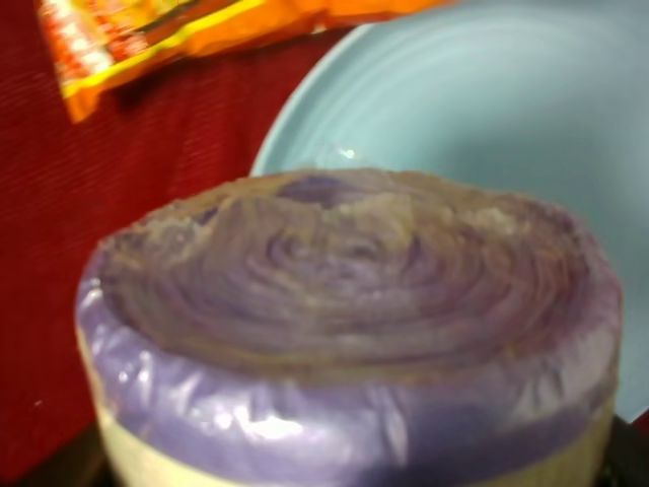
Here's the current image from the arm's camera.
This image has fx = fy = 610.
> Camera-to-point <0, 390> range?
Depth: 282 mm.
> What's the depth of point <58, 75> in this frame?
I'd say 245 mm.
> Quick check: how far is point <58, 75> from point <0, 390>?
Roughly 144 mm.
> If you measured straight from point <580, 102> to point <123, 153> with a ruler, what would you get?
Straight line: 197 mm.
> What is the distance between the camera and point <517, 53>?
259 mm from the camera.
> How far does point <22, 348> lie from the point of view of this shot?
Maybe 279 mm.
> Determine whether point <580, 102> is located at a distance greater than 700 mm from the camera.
nope
